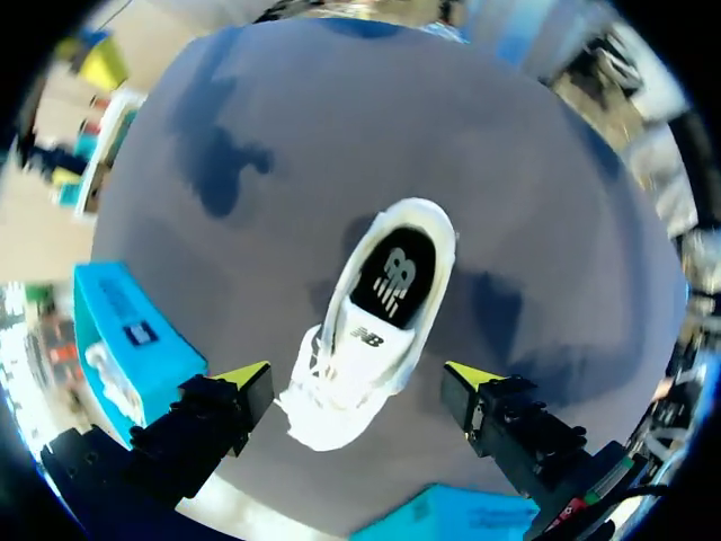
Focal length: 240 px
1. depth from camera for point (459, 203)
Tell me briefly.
The camera's distance to point (459, 203) comes out to 238 mm.
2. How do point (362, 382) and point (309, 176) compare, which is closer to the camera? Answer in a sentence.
In the depth comparison of point (362, 382) and point (309, 176), the closer one is point (362, 382).
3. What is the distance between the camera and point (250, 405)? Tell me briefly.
Point (250, 405) lies at roughly 77 mm from the camera.
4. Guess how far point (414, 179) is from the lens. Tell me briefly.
Point (414, 179) lies at roughly 245 mm from the camera.
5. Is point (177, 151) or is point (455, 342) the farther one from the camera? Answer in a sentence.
As for point (177, 151) and point (455, 342), the farther away is point (177, 151).
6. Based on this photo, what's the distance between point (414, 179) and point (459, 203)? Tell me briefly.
The estimated distance from point (459, 203) to point (414, 179) is 57 mm.
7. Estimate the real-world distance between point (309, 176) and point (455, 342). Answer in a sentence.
A string stretched from point (309, 176) to point (455, 342) would measure 257 mm.
